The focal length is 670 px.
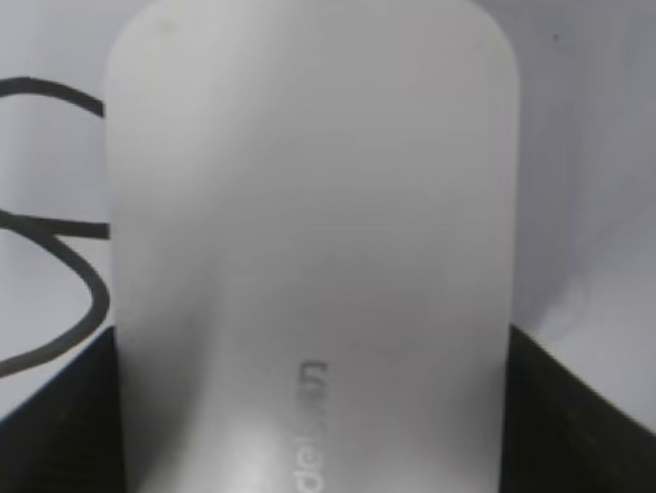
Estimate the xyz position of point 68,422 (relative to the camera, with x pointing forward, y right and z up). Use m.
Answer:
(0.086, -0.033, -0.022)

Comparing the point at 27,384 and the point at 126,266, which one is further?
the point at 27,384

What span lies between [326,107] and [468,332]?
0.133ft

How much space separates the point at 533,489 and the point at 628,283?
2.60 inches

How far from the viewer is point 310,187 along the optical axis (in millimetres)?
100

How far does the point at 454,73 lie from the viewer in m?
0.098

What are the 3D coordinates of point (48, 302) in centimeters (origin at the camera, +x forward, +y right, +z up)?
(15.3, -6.4, -1.3)

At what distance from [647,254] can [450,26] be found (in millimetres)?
76

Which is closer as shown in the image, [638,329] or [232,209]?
[232,209]

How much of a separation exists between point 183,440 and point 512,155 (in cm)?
6.7

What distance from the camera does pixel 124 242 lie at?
102mm

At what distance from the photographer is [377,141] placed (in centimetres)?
9.9

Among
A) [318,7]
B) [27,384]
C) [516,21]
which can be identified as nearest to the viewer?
[318,7]

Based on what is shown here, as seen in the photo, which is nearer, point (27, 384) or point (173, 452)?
point (173, 452)

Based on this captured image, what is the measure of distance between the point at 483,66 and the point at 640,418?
3.83 inches

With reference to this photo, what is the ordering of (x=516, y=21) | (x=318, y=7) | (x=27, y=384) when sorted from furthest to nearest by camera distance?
1. (x=27, y=384)
2. (x=516, y=21)
3. (x=318, y=7)

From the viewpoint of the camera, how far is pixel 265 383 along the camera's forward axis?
104 mm

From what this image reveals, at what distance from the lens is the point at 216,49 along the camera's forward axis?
97mm

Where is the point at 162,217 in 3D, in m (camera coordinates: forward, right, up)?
(0.101, -0.025, 0.004)

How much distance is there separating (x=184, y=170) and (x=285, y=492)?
53 millimetres

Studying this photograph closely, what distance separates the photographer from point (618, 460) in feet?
0.258

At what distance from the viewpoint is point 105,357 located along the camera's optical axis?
0.337 feet

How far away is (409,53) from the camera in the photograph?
3.83 inches
